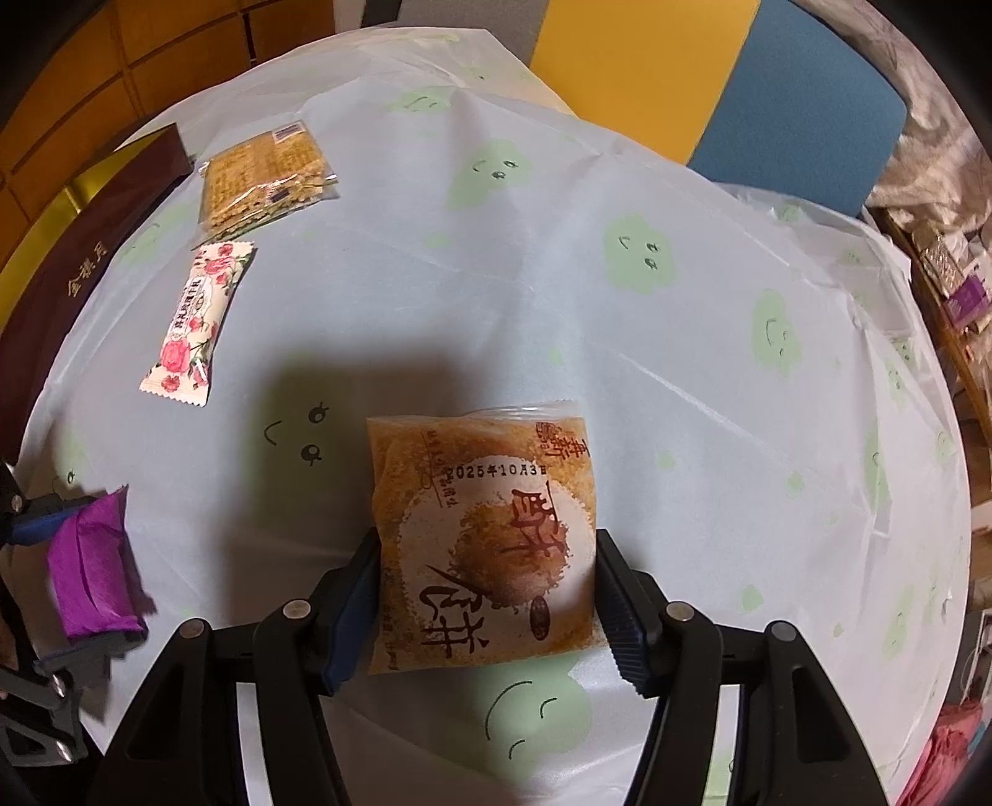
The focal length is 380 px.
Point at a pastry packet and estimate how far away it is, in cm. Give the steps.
Location: (483, 502)
Opposite edges: (381, 545), (595, 528)
Apparent span = √((595 − 381)² + (545 − 528)²) = 215 px
Real span ≈ 6.0 cm
Distance = focal length × real span ÷ apparent span = 380 × 6.0 ÷ 215 = 10.6 cm
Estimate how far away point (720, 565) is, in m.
0.123
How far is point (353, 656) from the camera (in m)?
0.074
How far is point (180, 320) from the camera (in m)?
0.118
